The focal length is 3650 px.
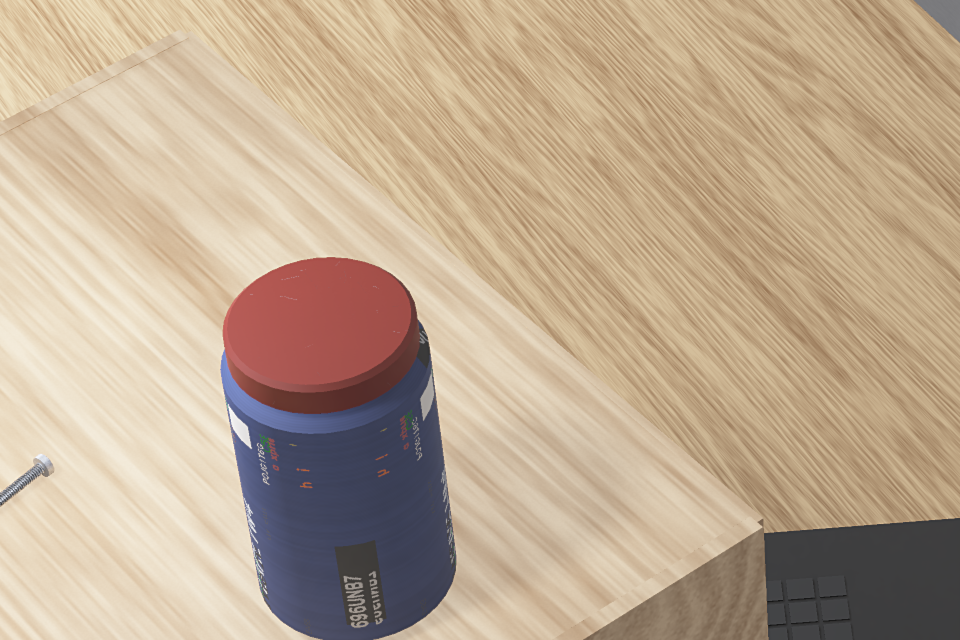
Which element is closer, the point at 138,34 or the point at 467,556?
the point at 467,556

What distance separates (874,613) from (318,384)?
36.22 inches

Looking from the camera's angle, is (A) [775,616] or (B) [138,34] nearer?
(A) [775,616]

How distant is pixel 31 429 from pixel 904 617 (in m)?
0.801

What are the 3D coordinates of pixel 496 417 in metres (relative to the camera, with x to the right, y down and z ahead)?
(0.007, 0.040, 1.495)

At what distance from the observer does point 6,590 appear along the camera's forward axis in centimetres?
144.7

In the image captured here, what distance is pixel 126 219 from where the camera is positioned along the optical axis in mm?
1603

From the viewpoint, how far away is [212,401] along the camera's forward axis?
151.5cm

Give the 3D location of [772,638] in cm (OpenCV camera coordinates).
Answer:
(17.4, 18.9, 216.5)

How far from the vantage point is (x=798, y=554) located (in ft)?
7.262

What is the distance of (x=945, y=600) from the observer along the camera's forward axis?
217.7 centimetres

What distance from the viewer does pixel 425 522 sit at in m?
1.381

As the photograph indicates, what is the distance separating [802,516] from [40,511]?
86.3cm

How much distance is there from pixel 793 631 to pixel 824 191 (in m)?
0.408

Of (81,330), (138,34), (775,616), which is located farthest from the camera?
(138,34)

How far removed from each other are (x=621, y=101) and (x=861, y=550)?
47.0cm

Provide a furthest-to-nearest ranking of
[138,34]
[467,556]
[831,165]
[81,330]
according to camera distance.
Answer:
[138,34] > [831,165] > [81,330] > [467,556]

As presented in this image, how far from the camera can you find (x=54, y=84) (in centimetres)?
262.0

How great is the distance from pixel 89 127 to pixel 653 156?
0.908 m

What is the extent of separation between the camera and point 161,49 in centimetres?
168.7

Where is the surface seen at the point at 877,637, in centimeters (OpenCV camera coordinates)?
(23.5, 18.8, 216.0)

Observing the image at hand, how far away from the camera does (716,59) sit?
257.9 centimetres

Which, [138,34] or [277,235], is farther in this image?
[138,34]
